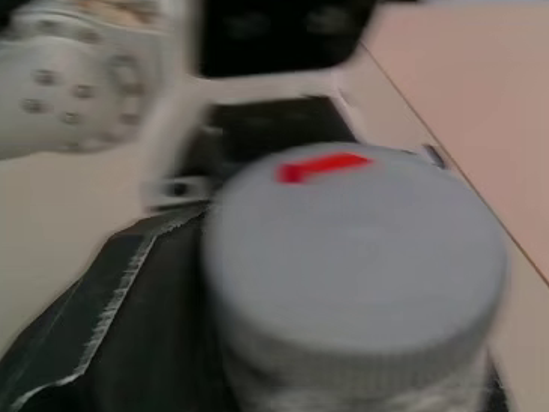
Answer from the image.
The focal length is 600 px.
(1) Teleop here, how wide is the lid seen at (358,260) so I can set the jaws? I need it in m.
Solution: Somewhere near 0.044 m.
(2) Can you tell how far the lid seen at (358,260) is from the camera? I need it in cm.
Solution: 8.5 cm, roughly.
